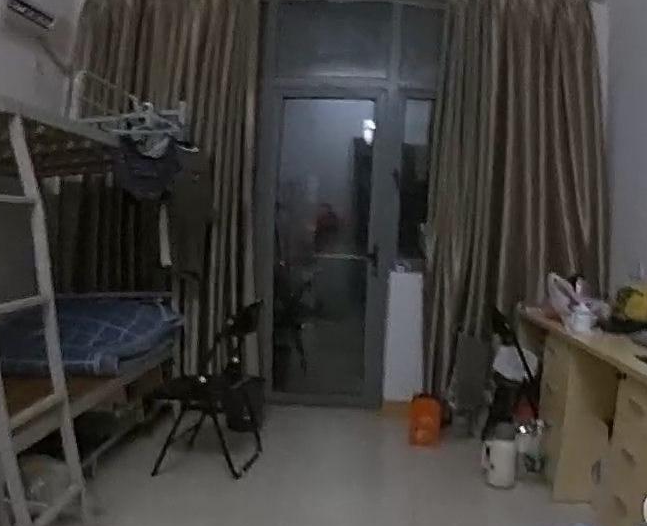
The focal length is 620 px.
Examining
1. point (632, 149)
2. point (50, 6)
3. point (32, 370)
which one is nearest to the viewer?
point (32, 370)

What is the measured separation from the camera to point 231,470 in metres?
2.59

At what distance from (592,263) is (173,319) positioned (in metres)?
2.38

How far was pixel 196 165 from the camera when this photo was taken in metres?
3.33

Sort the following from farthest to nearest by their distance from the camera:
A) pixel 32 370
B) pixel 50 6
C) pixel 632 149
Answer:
pixel 50 6
pixel 632 149
pixel 32 370

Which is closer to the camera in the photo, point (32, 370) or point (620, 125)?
point (32, 370)

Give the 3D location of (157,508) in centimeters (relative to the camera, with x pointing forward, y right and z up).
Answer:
(220.5, -66.9, -92.0)

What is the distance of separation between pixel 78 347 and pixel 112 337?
19.0cm

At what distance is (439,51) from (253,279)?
1790 millimetres

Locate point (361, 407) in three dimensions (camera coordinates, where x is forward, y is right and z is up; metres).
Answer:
(3.676, 0.229, -0.878)

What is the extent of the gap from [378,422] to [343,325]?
63.3cm

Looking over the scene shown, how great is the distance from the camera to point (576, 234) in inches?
132.69

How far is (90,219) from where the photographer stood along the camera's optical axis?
3645mm

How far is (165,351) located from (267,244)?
2.936 ft

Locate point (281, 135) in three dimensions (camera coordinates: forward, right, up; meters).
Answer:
(3.728, -0.263, 0.788)

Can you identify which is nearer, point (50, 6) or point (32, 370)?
point (32, 370)

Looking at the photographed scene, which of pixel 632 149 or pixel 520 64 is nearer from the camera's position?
pixel 632 149

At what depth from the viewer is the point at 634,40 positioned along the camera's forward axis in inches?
117.85

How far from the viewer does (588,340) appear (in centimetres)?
216.3

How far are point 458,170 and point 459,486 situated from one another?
1796mm

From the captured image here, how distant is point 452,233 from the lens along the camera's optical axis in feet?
11.29

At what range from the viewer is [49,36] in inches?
134.24

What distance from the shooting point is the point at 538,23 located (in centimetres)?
340.5
